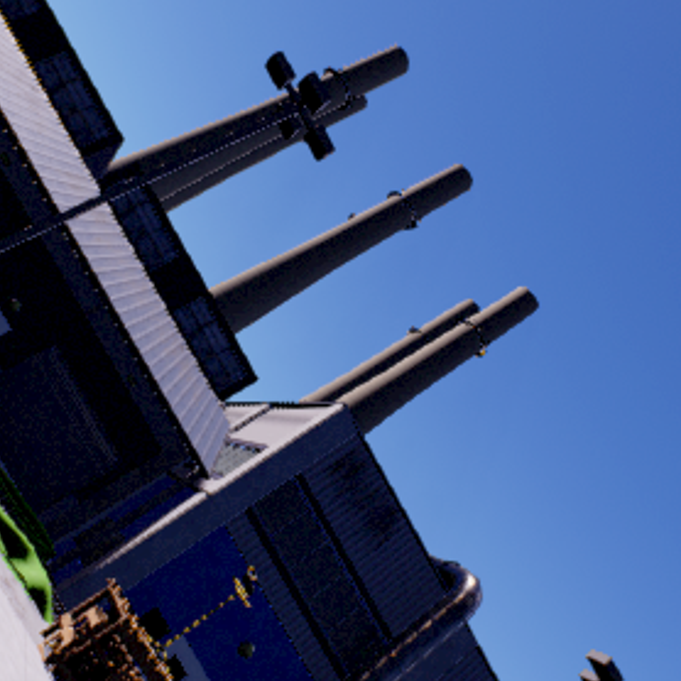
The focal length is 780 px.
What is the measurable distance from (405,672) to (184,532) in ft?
25.8

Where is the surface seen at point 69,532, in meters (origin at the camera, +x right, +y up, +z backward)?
(-10.03, -6.97, -29.34)

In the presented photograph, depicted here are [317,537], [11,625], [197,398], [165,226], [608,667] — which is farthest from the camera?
[165,226]

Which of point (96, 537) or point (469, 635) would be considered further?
point (469, 635)

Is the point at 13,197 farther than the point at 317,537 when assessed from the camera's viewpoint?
Yes

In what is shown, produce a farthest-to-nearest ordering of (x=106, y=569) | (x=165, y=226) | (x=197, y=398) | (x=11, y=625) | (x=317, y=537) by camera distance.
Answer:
(x=165, y=226) > (x=197, y=398) > (x=317, y=537) > (x=106, y=569) > (x=11, y=625)

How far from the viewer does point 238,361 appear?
3472 centimetres

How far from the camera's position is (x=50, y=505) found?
93.9ft

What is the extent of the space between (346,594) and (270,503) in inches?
149

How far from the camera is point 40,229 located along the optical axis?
14629 mm

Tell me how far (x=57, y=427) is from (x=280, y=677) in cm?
1216

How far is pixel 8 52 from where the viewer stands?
27.3 metres

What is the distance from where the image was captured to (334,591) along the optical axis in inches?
982

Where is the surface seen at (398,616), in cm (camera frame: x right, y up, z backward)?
(177, -861, -2554)

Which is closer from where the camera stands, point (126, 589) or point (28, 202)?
point (126, 589)

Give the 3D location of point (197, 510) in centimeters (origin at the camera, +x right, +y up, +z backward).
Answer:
(-421, -487, -2318)

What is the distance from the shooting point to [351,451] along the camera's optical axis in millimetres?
25306

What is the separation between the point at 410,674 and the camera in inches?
998

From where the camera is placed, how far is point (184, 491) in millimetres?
26497

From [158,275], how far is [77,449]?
825 cm

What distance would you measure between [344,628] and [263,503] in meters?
4.69

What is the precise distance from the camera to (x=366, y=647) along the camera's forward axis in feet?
82.6

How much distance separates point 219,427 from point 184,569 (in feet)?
22.8
